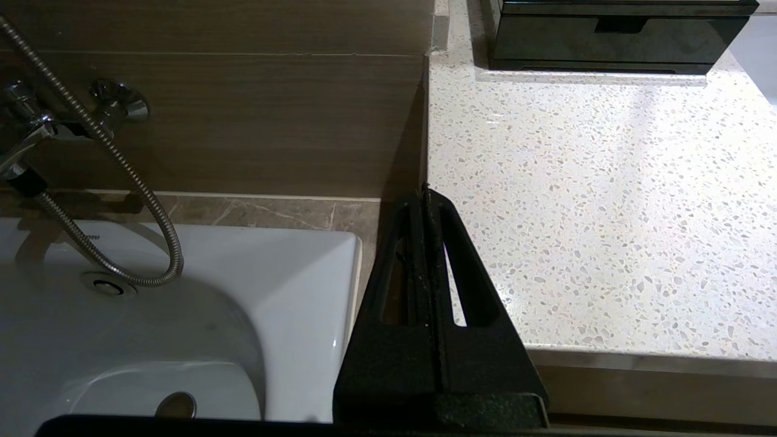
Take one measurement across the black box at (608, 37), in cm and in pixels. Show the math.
True span ≈ 21.5 cm
Edge pixels: (495, 37), (734, 37)
Span in pixels = 734 − 495 = 239 px
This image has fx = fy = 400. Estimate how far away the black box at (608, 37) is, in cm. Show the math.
Distance = focal length × true span ÷ span in pixels = 400 × 21.5 ÷ 239 = 36.0 cm
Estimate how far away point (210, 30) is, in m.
0.41
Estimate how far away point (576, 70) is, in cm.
39.7
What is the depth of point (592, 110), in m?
0.36
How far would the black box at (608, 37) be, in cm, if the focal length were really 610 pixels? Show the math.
Distance = focal length × true span ÷ span in pixels = 610 × 21.5 ÷ 239 = 54.9 cm
